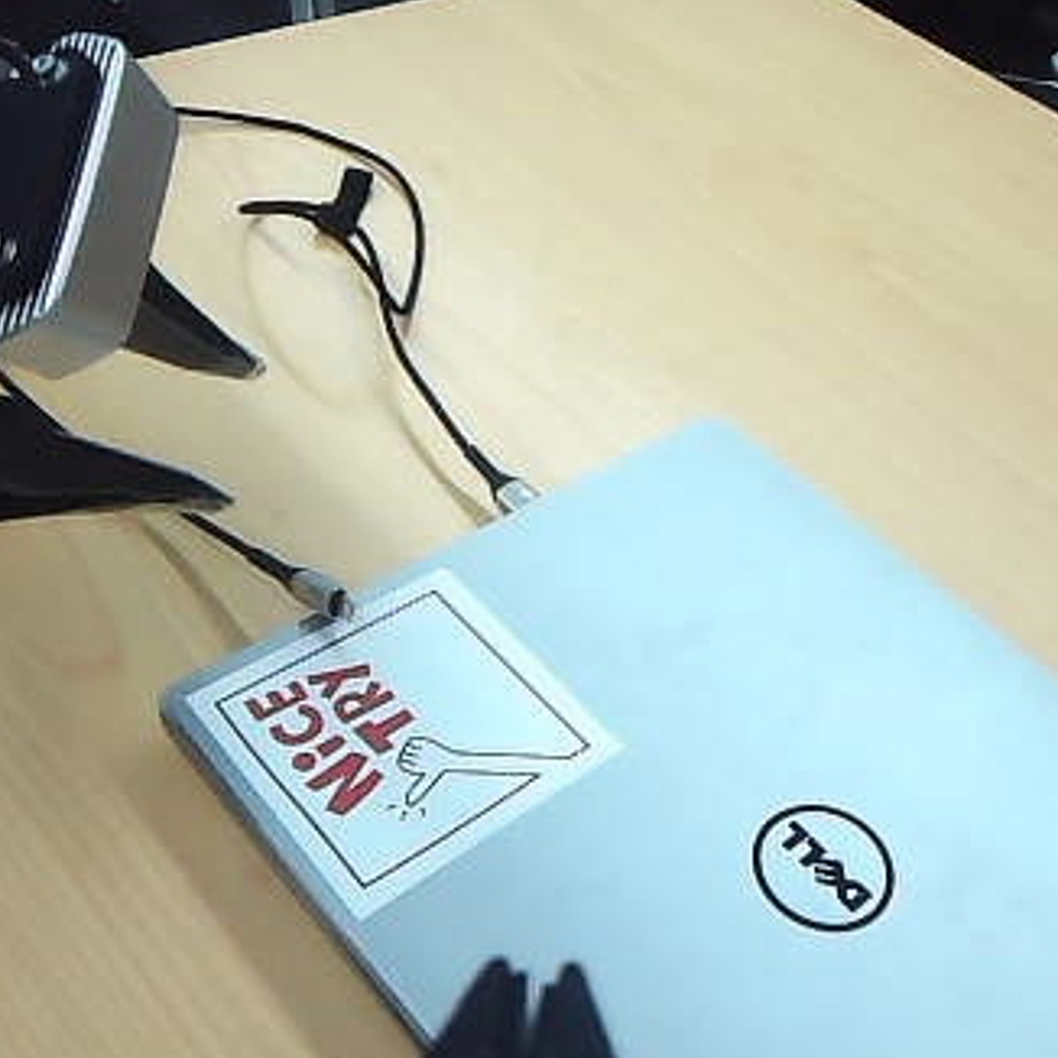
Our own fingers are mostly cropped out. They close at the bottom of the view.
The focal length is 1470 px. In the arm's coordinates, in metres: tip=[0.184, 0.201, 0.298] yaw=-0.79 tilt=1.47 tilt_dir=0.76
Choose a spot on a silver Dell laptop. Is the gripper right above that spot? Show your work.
Silver Dell laptop: pixel (936, 962)
Going straight down, the gripper lands: below the image
Error right in the image ~ 0.124 m
Error up in the image ~ 0.180 m
Image right, in the arm's axes = (cos(yaw), sin(yaw)) = (cos(-0.79), sin(-0.79)) = (0.704, -0.710)
Image up, in the arm's axes = (-sin(yaw), cos(yaw)) = (0.710, 0.704)
Move = error right * image right + error up * image up = 0.124 * (0.704, -0.710) + 0.180 * (0.710, 0.704) = (0.215, 0.039) m
New position = tip + move = (0.184, 0.201) + (0.215, 0.039) = (0.399, 0.240) m
Distance to move = sqrt(0.215**2 + 0.039**2) = 0.219 m
Lined up (within 0.02 m)? 0.219 >= 0.02, so no
